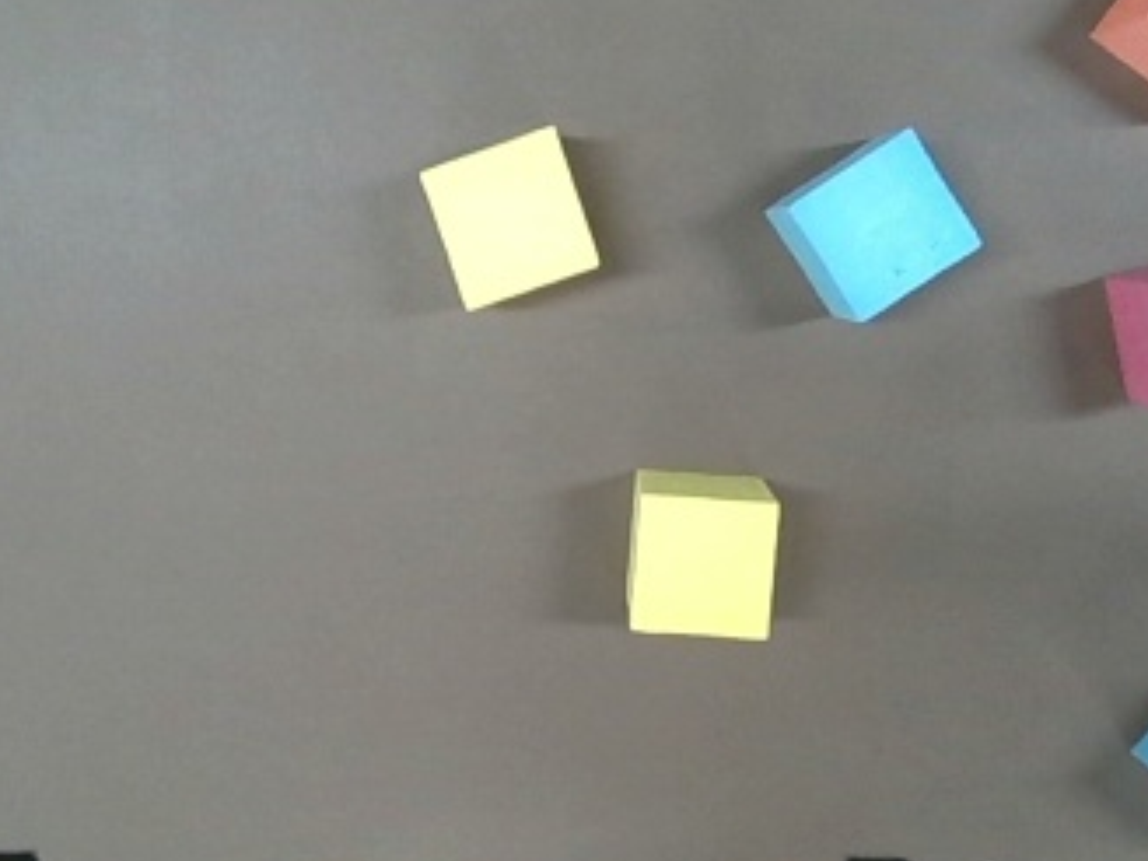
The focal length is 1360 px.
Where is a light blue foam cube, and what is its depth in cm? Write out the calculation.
Location: (876, 225)
Endpoints: (807, 271), (945, 182)
Span in pixels = √((945 − 807)² + (271 − 182)²) = 164 px
Physical span ≈ 6.8 cm
Distance = focal length × physical span ÷ span in pixels = 1360 × 6.8 ÷ 164 = 56.4 cm
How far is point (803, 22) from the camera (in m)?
0.62
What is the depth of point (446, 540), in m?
0.66
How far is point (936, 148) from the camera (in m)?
0.63
